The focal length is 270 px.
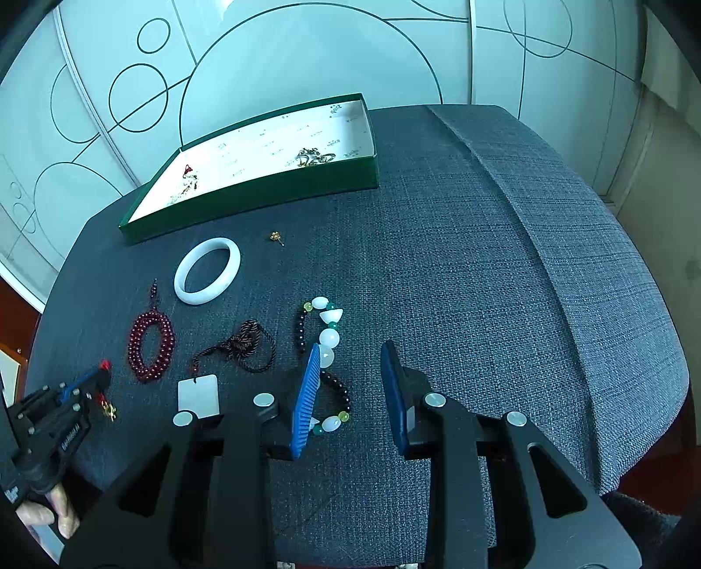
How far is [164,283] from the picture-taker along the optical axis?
0.730ft

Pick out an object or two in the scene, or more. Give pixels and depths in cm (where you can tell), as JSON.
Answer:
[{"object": "tiny gold earring", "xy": [275, 237], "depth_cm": 22.1}, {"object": "gold charm", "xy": [108, 409]}, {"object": "mixed bead bracelet", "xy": [327, 346]}, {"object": "dark blue fabric table", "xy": [504, 272], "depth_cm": 17.1}]

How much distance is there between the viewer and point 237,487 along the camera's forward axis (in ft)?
0.140

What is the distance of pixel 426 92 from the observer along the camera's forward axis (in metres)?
0.376

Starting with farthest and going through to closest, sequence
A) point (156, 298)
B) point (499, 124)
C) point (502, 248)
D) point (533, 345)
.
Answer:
point (499, 124), point (156, 298), point (502, 248), point (533, 345)

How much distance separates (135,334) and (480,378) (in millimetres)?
276

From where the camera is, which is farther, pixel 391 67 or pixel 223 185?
pixel 391 67

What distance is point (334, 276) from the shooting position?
0.191m

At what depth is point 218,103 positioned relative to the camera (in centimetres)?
35.3

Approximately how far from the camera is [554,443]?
10.0 cm

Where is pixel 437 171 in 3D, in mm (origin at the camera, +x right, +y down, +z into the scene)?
(88, -113, 246)

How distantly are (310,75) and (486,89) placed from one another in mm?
324

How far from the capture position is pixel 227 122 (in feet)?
1.272

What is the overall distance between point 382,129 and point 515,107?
0.365 m

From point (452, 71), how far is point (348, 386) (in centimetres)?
50.6

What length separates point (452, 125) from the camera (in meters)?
0.303

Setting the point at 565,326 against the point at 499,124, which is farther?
the point at 499,124

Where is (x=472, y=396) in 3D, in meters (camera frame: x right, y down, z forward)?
(0.068, 0.063, 0.130)
